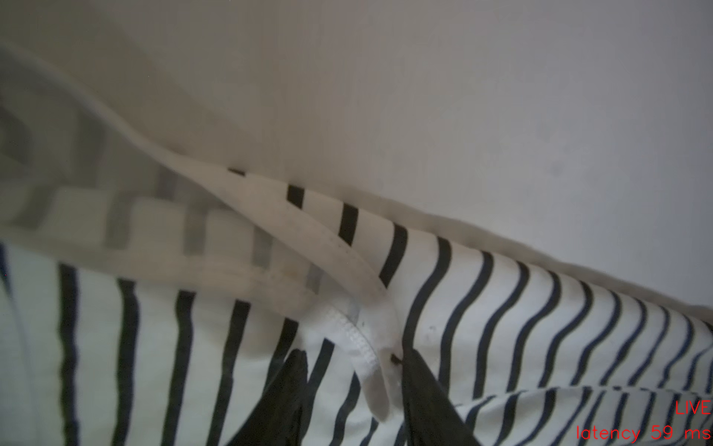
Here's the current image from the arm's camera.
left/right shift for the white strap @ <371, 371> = Right by 0.6cm
